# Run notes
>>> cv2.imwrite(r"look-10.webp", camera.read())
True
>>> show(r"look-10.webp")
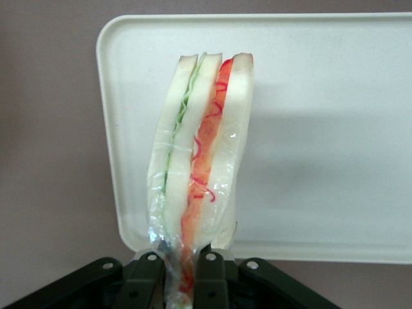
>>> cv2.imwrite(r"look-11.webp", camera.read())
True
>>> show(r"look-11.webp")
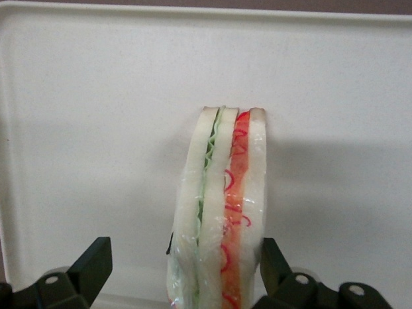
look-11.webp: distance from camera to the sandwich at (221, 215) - 13.4 centimetres
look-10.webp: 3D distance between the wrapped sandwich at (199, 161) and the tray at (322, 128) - 18.3 centimetres
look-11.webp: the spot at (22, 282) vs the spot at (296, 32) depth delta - 7.0 centimetres
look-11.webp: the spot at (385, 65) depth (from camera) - 17.5 centimetres
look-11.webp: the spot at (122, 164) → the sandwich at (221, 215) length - 11.5 centimetres
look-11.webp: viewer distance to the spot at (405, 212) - 19.3 centimetres
